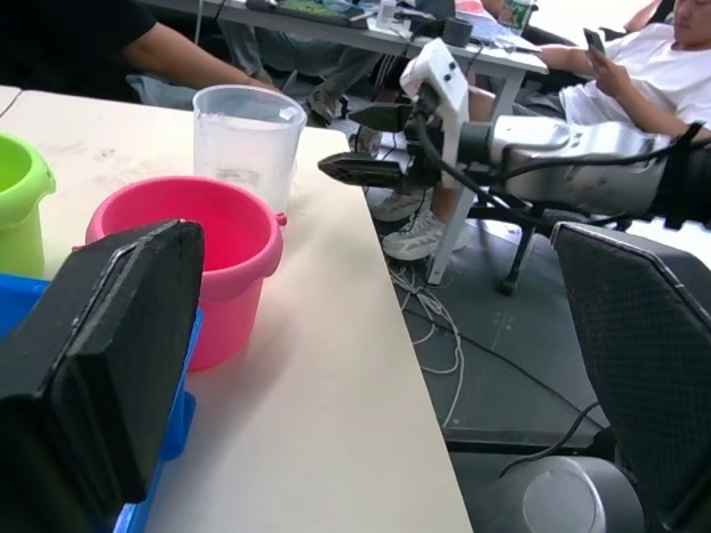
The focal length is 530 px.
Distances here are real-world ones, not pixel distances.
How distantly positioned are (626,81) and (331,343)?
45.06 inches

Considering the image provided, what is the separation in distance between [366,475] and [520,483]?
186mm

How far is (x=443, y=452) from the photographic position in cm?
32.9

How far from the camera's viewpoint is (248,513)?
0.271 m

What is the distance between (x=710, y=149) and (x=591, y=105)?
3.664 feet

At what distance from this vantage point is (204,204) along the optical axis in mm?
358

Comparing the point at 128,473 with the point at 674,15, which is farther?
the point at 674,15

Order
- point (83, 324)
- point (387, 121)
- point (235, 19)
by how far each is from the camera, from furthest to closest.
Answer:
point (235, 19) > point (387, 121) > point (83, 324)

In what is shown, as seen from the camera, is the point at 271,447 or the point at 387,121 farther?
the point at 387,121

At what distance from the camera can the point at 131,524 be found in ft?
0.664

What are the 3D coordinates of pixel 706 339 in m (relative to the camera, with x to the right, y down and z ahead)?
(0.042, 0.009, 0.063)

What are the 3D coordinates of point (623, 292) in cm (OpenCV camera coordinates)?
(4.0, 0.4, 7.8)

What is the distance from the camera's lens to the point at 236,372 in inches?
13.60

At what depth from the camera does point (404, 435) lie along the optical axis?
1.097ft

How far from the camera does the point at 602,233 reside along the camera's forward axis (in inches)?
3.53

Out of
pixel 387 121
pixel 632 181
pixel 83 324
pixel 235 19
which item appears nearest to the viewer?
pixel 83 324

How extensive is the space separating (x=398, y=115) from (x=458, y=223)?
0.973m

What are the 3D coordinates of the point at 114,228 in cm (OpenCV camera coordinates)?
(-14.5, -2.3, 31.0)

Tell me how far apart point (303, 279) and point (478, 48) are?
848 mm

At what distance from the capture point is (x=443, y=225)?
1475mm

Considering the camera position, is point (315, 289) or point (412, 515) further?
point (315, 289)

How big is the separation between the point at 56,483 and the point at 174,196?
1.015ft

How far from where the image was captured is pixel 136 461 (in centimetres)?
6.7
